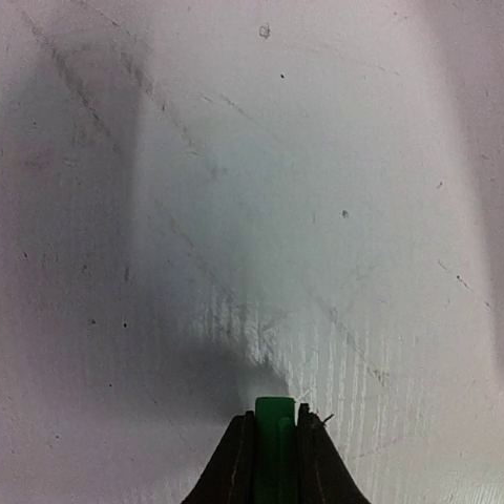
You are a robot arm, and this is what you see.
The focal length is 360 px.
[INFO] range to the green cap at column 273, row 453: 0.07 m
